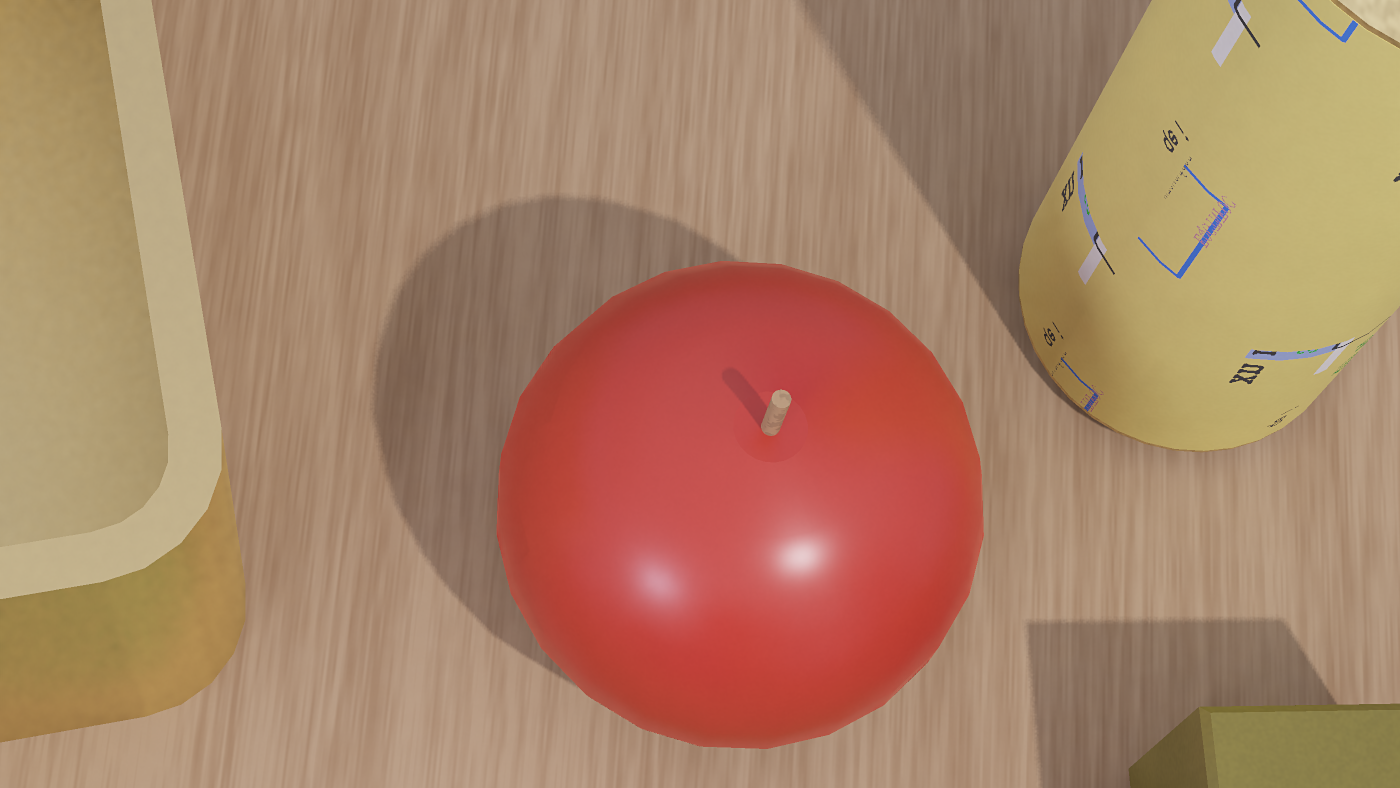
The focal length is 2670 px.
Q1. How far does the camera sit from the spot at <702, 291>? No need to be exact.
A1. 36 cm

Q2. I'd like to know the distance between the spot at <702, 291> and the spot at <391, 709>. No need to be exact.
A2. 8 cm

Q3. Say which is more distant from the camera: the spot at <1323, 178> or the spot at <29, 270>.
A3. the spot at <29, 270>

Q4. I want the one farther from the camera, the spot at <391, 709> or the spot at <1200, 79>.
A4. the spot at <391, 709>

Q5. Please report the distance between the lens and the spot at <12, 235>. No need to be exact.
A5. 41 cm

